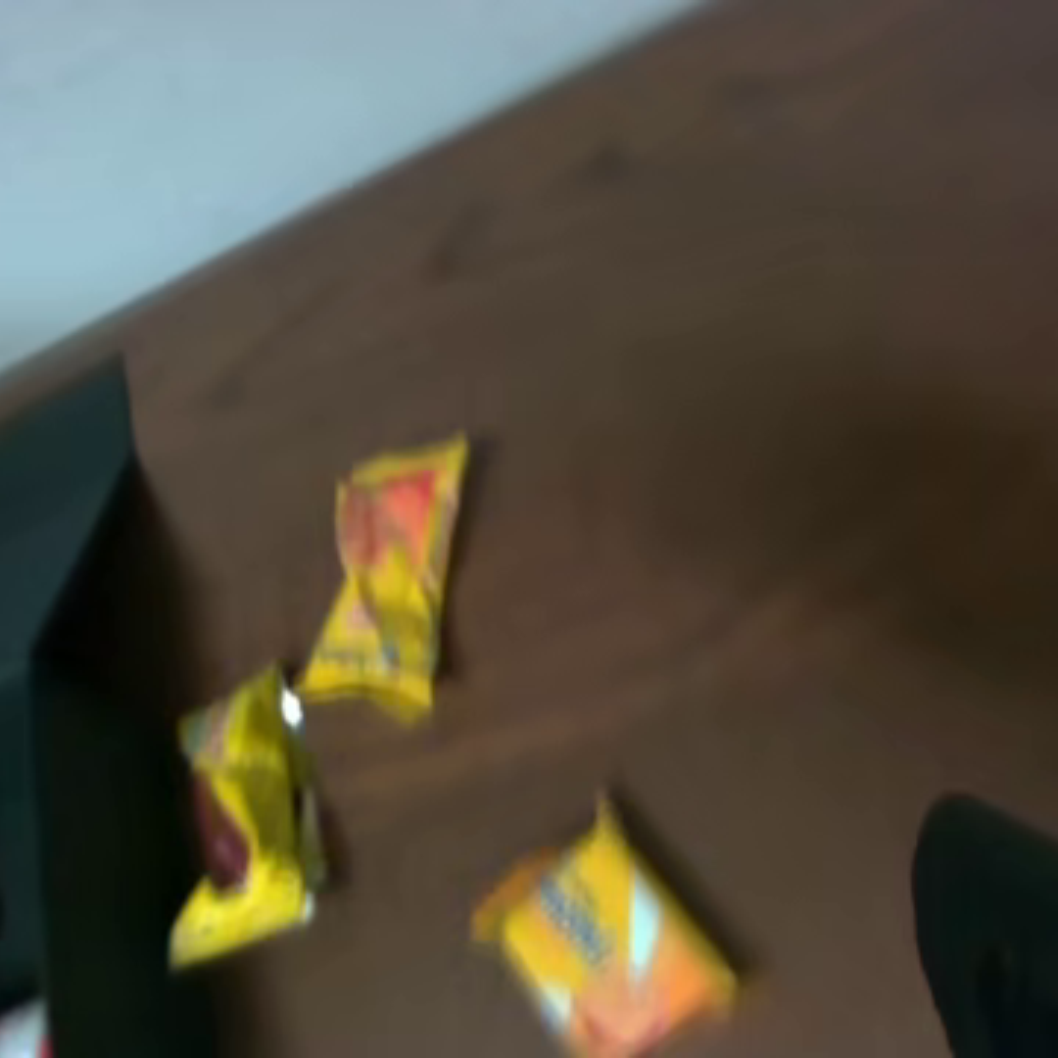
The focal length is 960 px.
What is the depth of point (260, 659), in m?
0.410
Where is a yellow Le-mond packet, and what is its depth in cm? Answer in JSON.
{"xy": [398, 498], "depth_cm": 38.0}
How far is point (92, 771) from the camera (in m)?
0.357
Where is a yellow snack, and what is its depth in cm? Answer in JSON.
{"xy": [627, 974], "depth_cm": 27.8}
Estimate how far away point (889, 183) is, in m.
0.390
